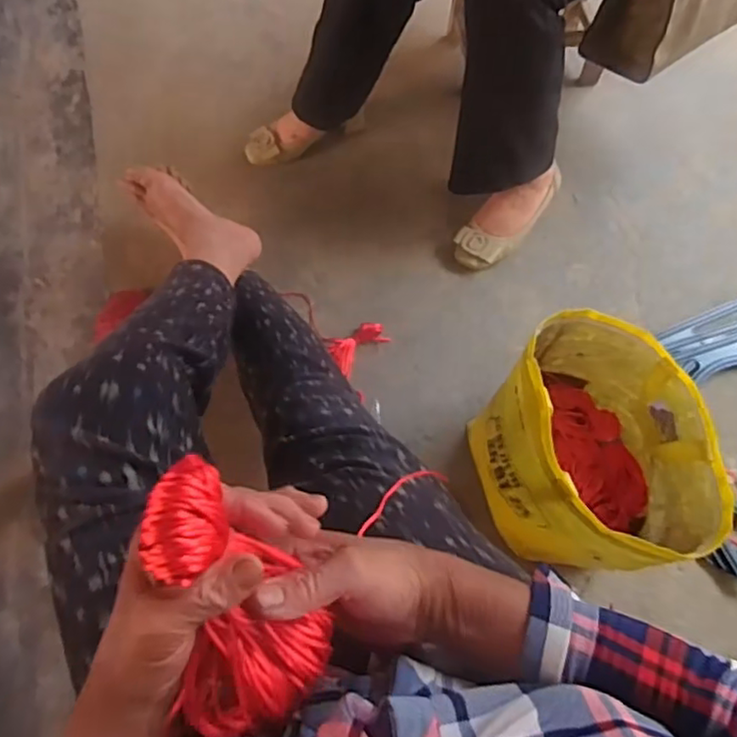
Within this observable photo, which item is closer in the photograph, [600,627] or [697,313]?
[600,627]

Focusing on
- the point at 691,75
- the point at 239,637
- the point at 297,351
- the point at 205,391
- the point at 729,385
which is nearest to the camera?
the point at 239,637

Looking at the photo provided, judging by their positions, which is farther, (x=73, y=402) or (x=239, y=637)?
(x=73, y=402)

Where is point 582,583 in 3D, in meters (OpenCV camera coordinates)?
(0.285, 0.282, 0.895)

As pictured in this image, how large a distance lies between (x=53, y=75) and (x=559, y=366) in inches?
45.63

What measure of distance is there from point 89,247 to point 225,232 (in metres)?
0.342

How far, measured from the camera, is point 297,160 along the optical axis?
112.1 cm

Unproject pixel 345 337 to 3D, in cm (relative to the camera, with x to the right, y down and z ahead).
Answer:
(-3.7, -5.3, 99.1)

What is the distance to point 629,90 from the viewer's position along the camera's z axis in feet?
3.954

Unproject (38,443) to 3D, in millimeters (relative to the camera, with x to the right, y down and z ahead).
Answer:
(-279, 61, 533)

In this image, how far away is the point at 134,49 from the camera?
4.074ft

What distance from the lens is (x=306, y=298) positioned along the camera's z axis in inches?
40.55

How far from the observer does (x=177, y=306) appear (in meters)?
0.691

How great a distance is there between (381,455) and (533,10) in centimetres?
57.2

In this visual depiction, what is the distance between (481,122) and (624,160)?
1.430 ft

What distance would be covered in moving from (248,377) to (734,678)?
59.0cm

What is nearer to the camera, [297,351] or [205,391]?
[205,391]

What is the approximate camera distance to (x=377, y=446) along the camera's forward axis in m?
0.642

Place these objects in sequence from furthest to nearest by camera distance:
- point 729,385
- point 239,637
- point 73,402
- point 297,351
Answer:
point 729,385 > point 297,351 > point 73,402 > point 239,637

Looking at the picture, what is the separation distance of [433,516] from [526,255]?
62.7 cm

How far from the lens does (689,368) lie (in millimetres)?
989

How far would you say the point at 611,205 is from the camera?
1.108 meters

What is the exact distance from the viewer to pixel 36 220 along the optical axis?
1.110m
